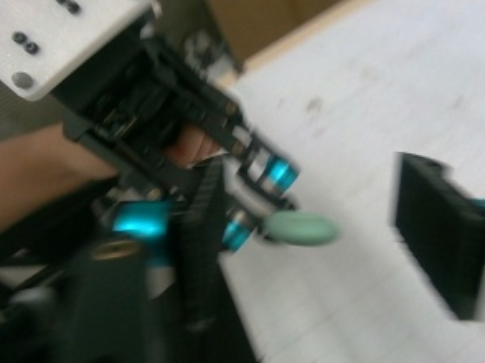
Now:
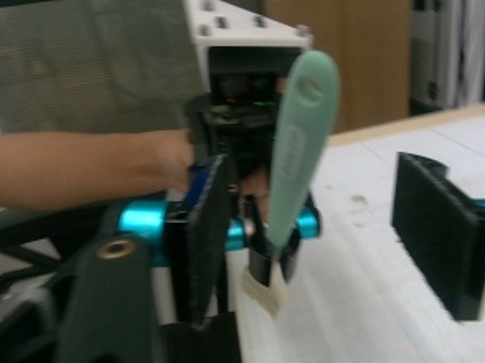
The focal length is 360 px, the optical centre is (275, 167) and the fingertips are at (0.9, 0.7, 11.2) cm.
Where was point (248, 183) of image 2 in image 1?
[179, 149]
